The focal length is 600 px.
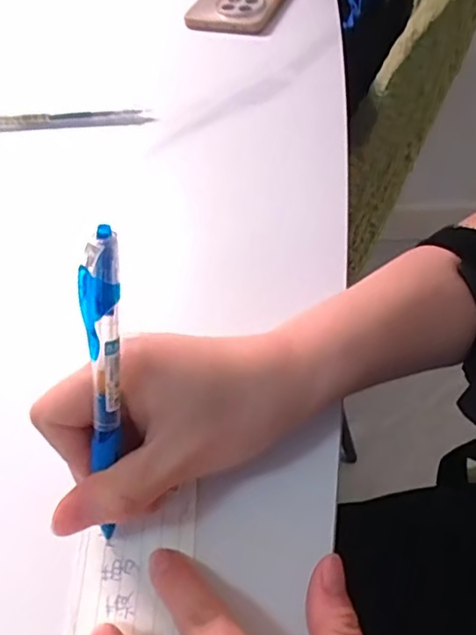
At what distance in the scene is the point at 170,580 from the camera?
0.24 metres

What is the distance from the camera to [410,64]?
19.58 inches

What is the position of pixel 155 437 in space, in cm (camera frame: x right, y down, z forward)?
(-3.2, 4.8, 24.0)

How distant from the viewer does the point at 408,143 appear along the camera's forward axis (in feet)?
1.95

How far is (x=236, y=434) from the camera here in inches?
9.79

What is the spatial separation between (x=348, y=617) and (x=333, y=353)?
0.10 metres

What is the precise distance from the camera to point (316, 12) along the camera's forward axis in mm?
545

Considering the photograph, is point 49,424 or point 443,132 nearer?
point 49,424

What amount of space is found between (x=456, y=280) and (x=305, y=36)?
33.1cm

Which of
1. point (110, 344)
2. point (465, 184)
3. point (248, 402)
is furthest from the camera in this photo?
point (465, 184)

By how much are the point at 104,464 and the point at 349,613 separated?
11.0 centimetres

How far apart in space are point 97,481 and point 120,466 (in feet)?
0.04

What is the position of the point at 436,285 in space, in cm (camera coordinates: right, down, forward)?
(9.6, -1.6, 28.6)

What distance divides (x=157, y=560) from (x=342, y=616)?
0.259 ft

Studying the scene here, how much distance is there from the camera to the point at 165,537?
0.26 m

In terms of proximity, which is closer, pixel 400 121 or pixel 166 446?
pixel 166 446

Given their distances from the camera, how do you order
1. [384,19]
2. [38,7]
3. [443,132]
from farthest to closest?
[443,132] > [38,7] > [384,19]

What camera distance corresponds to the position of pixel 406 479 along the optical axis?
94.8 cm

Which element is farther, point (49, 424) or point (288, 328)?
point (288, 328)

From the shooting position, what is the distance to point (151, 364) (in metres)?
0.24

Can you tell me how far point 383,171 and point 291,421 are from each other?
42.0cm

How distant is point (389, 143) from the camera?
57.4 centimetres

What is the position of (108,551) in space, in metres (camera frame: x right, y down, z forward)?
(-0.056, 0.101, 0.263)
